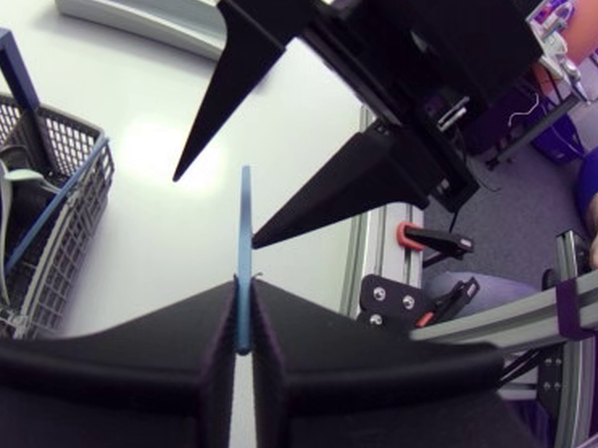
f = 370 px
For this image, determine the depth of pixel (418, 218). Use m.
0.444
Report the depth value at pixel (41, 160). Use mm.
272
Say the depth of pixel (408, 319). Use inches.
14.5
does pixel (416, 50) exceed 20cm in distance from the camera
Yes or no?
no
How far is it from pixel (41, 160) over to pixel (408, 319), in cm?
39.9
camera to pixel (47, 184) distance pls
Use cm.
21.8
